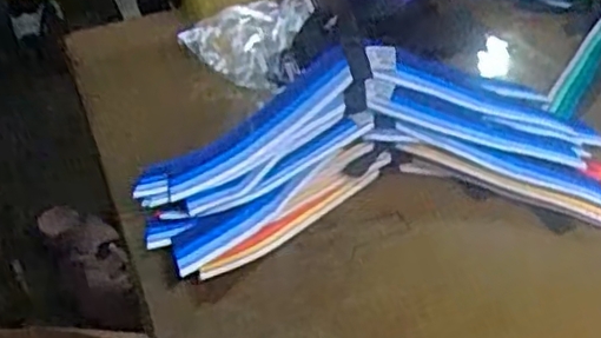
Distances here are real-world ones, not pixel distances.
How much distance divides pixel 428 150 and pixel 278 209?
134 mm

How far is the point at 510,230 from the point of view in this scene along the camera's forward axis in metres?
0.558

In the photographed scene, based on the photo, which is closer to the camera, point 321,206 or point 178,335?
point 178,335

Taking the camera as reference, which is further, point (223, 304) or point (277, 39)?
point (277, 39)

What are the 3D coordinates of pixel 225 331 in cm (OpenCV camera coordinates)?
(-4.9, 10.6, 51.5)

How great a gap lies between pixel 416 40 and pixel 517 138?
0.223 metres

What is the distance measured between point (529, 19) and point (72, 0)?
1.658 feet

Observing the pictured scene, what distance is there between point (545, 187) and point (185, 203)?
0.886 feet

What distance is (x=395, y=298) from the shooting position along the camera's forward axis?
52.5cm

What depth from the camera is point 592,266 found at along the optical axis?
52.4 centimetres

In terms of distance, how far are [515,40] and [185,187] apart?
1.393 feet

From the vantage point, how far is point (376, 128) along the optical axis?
63.1cm

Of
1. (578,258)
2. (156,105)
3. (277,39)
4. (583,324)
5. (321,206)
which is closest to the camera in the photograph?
(583,324)

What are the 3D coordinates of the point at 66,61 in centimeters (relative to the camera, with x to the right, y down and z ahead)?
(-25.3, -11.7, 87.1)

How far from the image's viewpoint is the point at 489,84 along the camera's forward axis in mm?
662

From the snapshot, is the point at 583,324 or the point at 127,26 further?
the point at 127,26

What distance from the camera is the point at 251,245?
0.568 metres

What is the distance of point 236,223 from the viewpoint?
1.906 ft

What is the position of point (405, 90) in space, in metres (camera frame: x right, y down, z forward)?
(0.088, -0.066, 0.644)

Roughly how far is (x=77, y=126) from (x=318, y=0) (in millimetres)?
333

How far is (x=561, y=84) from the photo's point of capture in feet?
2.326

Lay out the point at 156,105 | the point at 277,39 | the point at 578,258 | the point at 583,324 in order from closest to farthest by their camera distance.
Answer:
the point at 583,324 → the point at 578,258 → the point at 277,39 → the point at 156,105

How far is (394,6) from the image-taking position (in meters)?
0.799
